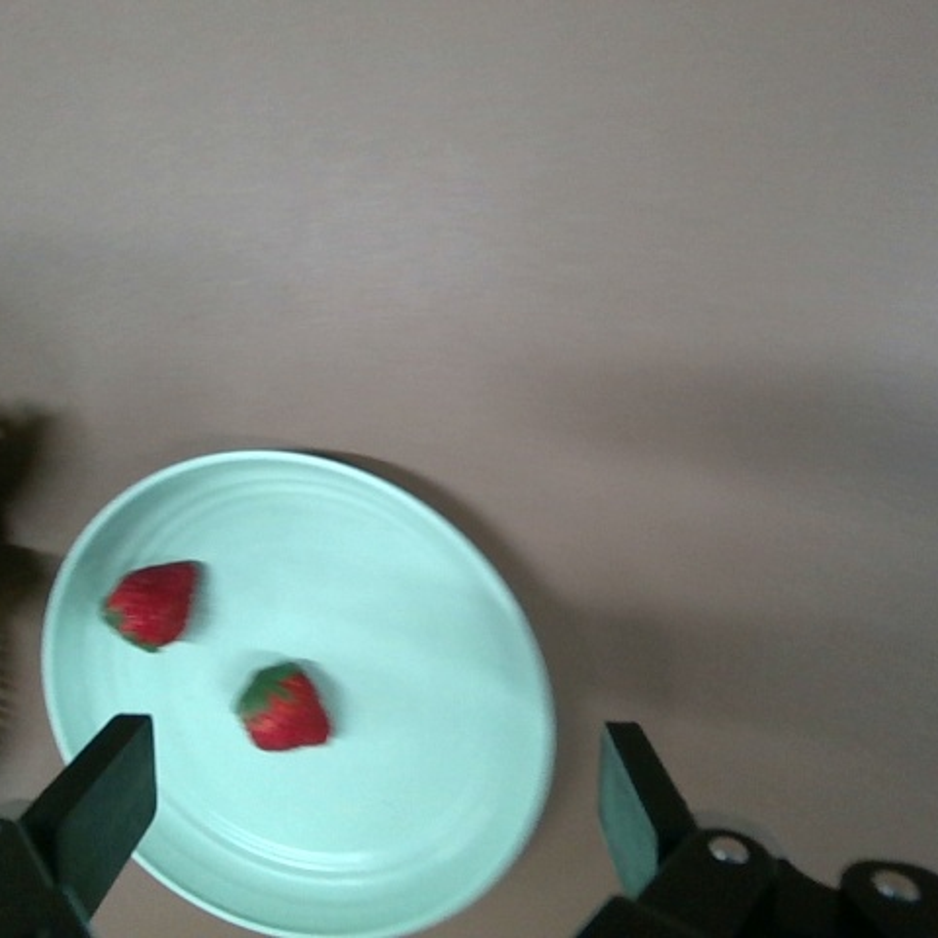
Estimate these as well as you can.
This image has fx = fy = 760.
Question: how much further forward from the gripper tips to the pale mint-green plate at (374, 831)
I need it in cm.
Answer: 13.2 centimetres

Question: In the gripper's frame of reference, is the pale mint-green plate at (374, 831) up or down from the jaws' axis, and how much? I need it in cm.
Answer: 9.2 centimetres down

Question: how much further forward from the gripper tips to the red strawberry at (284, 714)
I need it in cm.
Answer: 10.8 centimetres

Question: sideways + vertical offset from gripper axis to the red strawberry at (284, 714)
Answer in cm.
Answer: 4.2 centimetres to the left, 3.4 centimetres down

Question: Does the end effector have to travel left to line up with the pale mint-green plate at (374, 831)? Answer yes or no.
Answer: Yes

